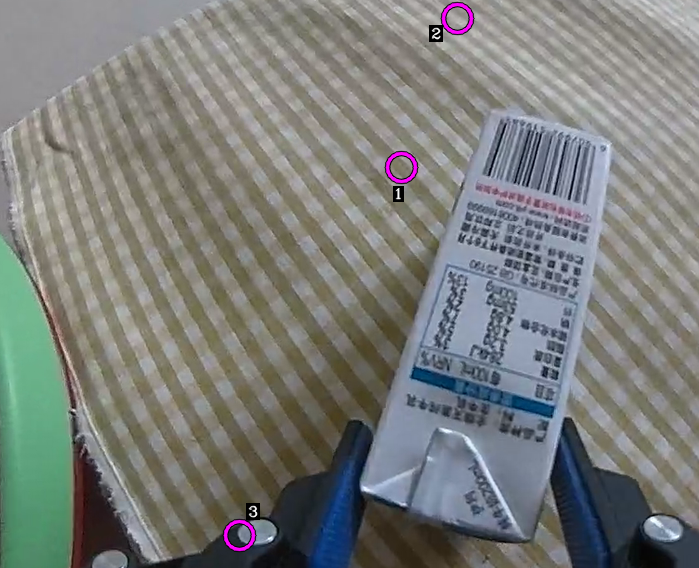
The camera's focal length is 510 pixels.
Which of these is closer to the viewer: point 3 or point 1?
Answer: Point 3.
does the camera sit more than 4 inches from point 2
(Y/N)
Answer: Y.
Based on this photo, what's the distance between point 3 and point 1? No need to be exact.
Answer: 6 inches.
